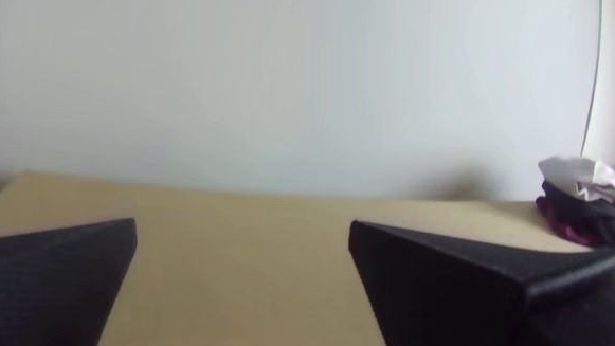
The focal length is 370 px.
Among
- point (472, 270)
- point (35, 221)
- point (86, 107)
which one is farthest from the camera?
point (86, 107)

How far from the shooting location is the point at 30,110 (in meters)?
0.533

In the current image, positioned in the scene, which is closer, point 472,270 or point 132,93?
point 472,270

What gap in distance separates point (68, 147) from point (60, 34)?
0.217m

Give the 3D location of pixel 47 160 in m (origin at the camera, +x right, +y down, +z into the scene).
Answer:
(-0.498, -0.014, 0.576)

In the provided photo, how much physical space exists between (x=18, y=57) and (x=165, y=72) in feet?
0.971

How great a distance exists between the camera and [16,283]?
0.152 ft

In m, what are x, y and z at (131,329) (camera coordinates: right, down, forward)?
(-0.136, 0.132, 0.254)

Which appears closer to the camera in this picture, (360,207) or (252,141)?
(360,207)

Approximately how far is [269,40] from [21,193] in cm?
48.2

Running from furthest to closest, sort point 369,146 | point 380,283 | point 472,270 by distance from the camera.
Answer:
point 369,146 > point 380,283 > point 472,270

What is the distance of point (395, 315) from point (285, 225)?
0.410 metres

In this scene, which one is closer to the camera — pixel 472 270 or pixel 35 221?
pixel 472 270

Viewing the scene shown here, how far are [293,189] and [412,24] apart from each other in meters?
0.417

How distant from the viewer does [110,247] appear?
84 mm

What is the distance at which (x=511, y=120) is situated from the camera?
85.7 cm

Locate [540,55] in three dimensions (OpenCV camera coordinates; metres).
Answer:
(0.657, -0.293, 0.819)

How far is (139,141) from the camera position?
617 mm

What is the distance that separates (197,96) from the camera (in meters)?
0.619

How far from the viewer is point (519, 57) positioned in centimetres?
79.7

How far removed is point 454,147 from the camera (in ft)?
2.705

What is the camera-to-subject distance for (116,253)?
0.088m

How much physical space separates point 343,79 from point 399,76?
4.98 inches
